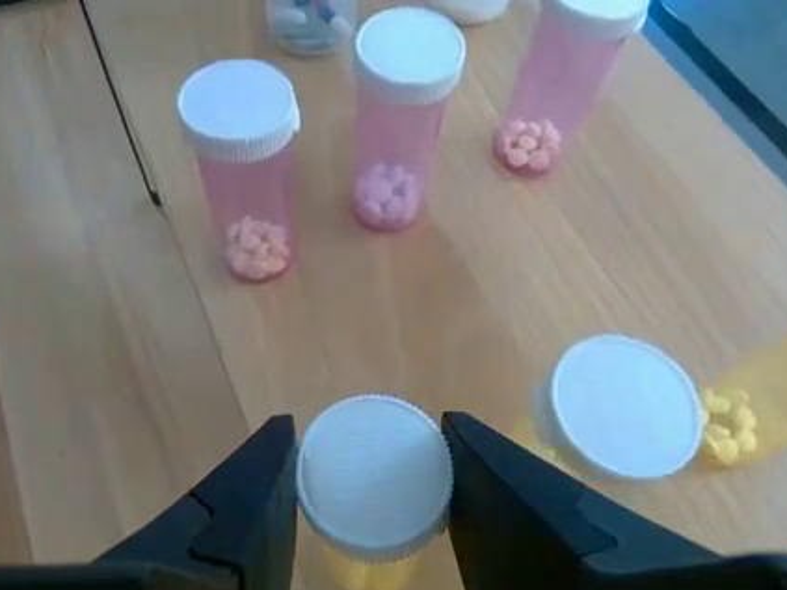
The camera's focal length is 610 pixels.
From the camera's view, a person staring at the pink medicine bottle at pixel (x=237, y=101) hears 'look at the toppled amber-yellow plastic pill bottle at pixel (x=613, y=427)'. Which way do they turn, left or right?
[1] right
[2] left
[1] right
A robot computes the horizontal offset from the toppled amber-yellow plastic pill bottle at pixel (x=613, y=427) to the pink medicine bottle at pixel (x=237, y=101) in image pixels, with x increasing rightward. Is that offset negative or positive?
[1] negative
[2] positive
[1] negative
